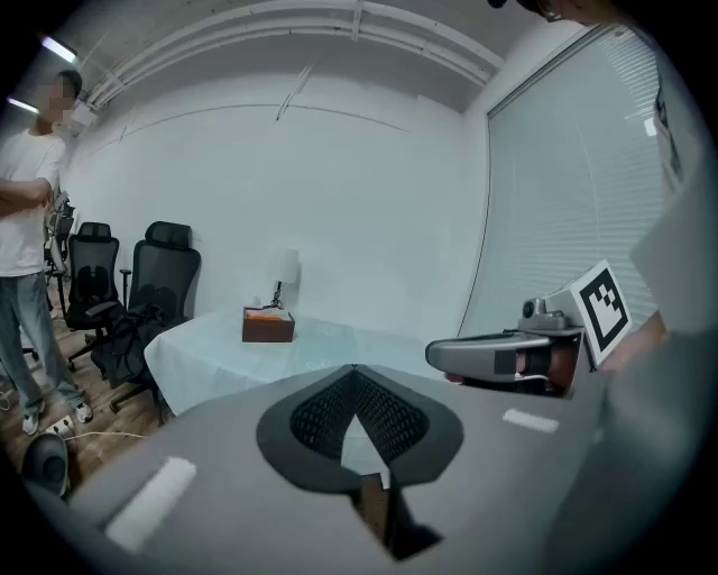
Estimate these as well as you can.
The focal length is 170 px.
| depth of the surface at (420, 245) | 101.5 centimetres |
| depth difference (the surface at (463, 277) farther than the surface at (258, 190)) | 16.9 centimetres |
| distance from camera to the surface at (258, 318) | 57.2 centimetres |
